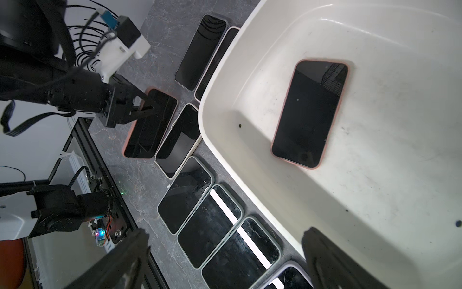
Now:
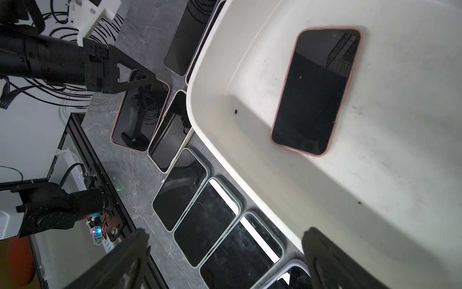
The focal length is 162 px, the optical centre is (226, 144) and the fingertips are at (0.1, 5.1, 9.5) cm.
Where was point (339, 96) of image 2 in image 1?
[330, 118]
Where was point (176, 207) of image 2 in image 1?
[180, 212]
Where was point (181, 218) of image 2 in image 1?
[185, 222]
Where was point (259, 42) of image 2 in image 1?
[262, 67]
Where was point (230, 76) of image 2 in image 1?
[236, 94]
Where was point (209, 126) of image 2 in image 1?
[217, 137]
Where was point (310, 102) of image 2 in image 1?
[306, 121]
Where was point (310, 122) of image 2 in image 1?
[305, 138]
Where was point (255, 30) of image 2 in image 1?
[259, 56]
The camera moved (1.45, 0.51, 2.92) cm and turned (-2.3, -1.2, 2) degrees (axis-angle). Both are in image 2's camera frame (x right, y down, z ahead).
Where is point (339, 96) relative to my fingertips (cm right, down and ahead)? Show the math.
Same point in image 1: (330, 118)
Lens distortion: small, but non-square pixels can throw off triangulation
Estimated depth ~ 19.8 cm
Right of the camera ~ 13.8 cm
Down from the camera ~ -5.4 cm
Offset = (right, down, depth) - fingertips = (13.8, -5.4, 19.8) - (0.1, 5.1, 9.5) = (13.7, -10.5, 10.3) cm
Between the fingers? no
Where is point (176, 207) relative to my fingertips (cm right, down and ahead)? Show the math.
Same point in image 1: (180, 212)
Lens distortion: small
Corrected for the turn = (180, 212) rotated by (2.3, 1.2, -2) degrees = (187, 206)
Shift in x = 187 - 176 = 11 px
Pixels from centre = 187 - 226 = -39 px
Depth = (focal length * move right - pixels from centre * move ahead) / shift = (162 * 1.45 - (-39) * 2.92) / 11 = (234.9 - (-113.88)) / 11 = 348.78 / 11 = 31.7 cm
Right of the camera ~ -9.9 cm
Down from the camera ~ 11.7 cm
Offset = (right, down, depth) - fingertips = (-9.9, 11.7, 31.7) - (0.1, 5.1, 9.5) = (-10.0, 6.6, 22.2) cm
Between the fingers? no
